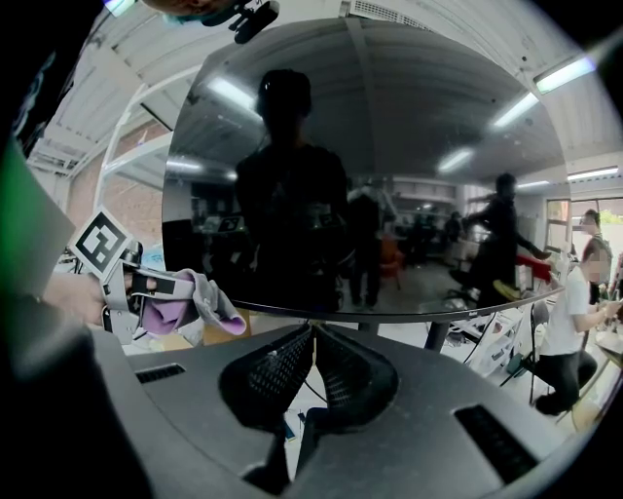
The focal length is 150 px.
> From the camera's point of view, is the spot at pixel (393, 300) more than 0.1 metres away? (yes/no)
yes
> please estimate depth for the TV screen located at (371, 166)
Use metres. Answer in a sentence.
The TV screen located at (371, 166) lies at roughly 0.163 metres from the camera.
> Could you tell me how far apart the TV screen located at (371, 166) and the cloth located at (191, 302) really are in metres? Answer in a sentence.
The real-world distance between the TV screen located at (371, 166) and the cloth located at (191, 302) is approximately 0.315 metres.
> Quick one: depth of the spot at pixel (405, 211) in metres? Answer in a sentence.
Relative to the camera, the spot at pixel (405, 211) sits at a depth of 0.166 metres.
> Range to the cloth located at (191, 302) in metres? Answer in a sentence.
Along the camera's viewing axis, the cloth located at (191, 302) is 0.175 metres out.
